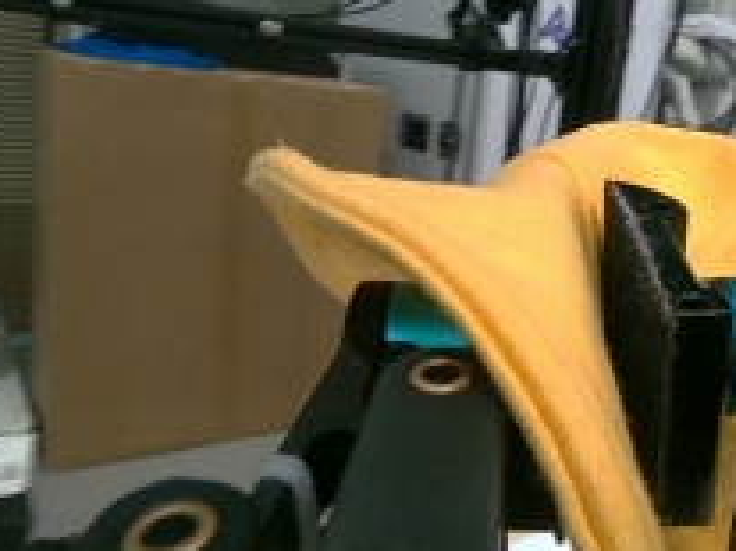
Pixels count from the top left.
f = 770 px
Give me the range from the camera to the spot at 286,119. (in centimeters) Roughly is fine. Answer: Its depth is about 174 cm.
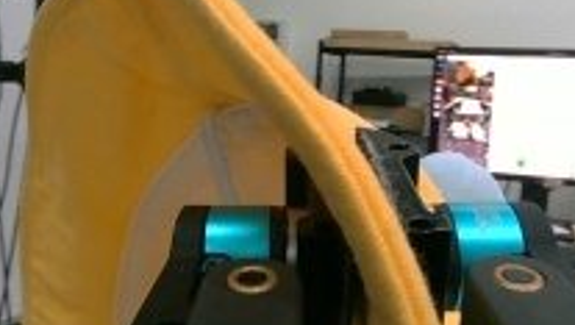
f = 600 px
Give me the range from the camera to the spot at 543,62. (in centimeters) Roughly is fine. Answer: Its depth is about 164 cm.
